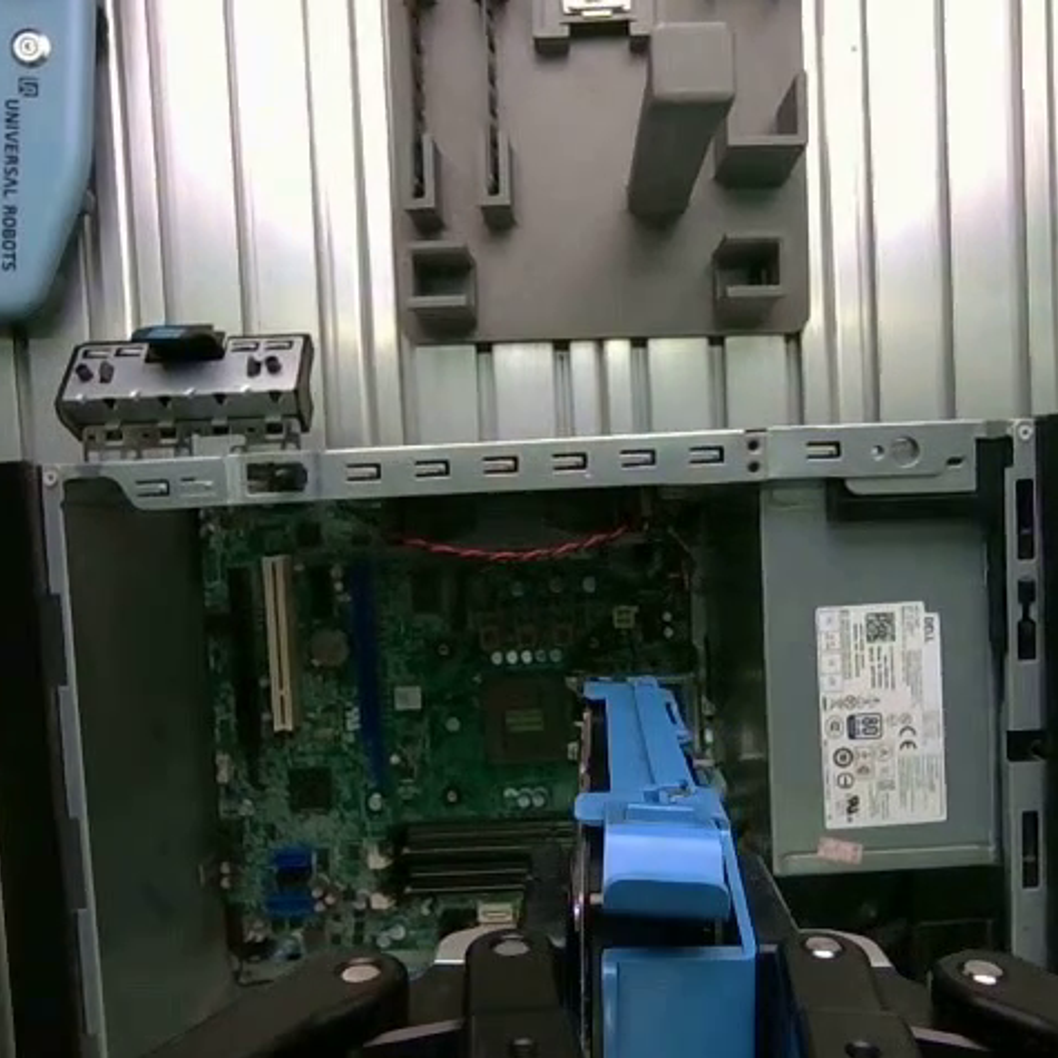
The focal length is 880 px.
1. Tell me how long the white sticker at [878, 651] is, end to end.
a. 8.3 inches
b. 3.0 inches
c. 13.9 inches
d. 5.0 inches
b
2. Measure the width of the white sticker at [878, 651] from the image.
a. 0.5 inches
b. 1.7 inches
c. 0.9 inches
b
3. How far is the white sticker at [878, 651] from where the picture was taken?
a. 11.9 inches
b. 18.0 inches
a
